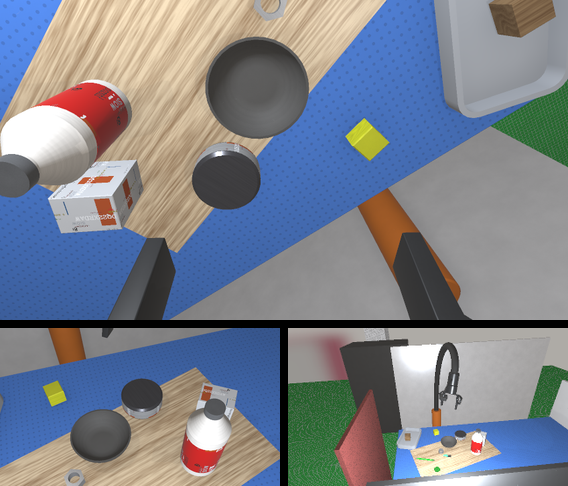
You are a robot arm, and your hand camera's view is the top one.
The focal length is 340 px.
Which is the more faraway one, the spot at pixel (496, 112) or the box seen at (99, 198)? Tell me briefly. The spot at pixel (496, 112) is the farther one.
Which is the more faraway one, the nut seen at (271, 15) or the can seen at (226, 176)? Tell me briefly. The can is the farther one.
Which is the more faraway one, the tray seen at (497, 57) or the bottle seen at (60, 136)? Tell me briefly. The tray is the farther one.
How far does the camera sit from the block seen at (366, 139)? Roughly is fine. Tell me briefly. Approximately 16 in.
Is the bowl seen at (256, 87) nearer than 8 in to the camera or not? No.
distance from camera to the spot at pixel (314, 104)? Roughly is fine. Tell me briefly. The camera is 17 in from the spot at pixel (314, 104).
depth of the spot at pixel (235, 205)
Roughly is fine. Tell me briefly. The camera is 17 in from the spot at pixel (235, 205).
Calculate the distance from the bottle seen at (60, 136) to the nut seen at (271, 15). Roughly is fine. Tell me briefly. Estimated: 9 in.
